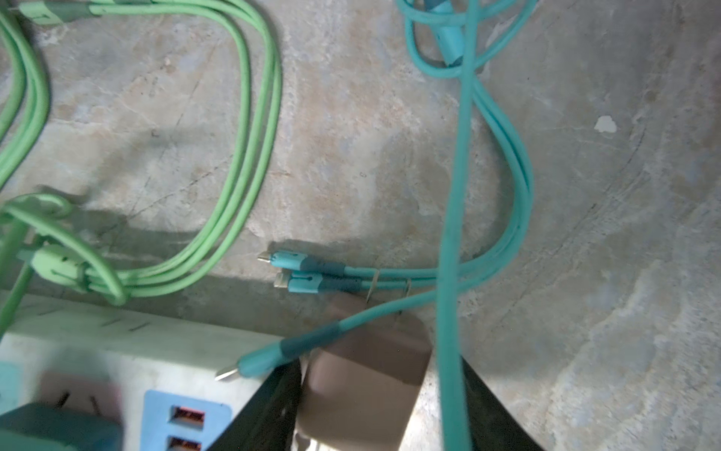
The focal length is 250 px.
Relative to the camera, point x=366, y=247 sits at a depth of 11.5 centimeters.
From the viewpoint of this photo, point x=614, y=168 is 10.7 centimeters away.
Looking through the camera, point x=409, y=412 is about 7.5 centimeters away.
